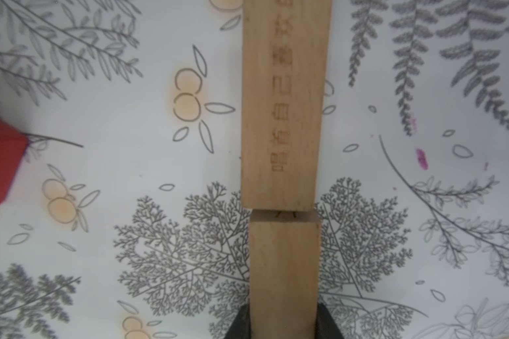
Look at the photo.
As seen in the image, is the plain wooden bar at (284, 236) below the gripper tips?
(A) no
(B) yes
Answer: (A)
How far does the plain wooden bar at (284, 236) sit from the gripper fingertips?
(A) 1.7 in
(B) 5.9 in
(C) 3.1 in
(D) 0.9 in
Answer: (A)
